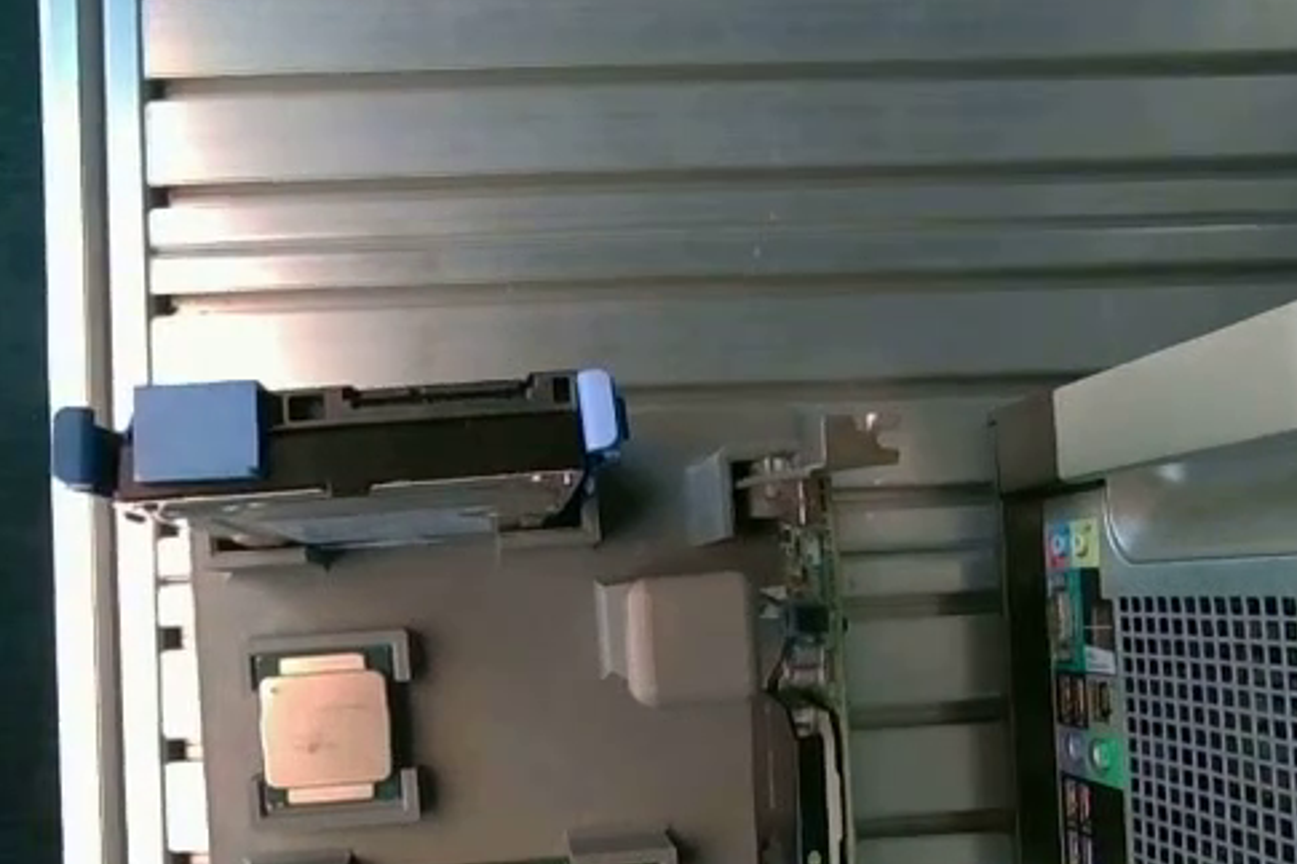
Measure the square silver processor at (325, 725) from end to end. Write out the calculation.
Physical size ≈ 4.9 cm
Edges: (322, 657), (329, 801)
Size in pixels = √((329 - 322)² + (801 - 657)²) = 144 px
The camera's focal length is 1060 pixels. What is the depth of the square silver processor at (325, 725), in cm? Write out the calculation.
Distance from the camera = focal length × physical size / size in pixels = 1060 × 4.9 / 144 = 36.1 cm
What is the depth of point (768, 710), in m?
0.326
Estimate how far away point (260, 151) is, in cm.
38.3
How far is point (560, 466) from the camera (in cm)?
22.4
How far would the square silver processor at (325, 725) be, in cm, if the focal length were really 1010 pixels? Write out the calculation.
Distance from the camera = focal length × physical size / size in pixels = 1010 × 4.9 / 144 = 34.4 cm
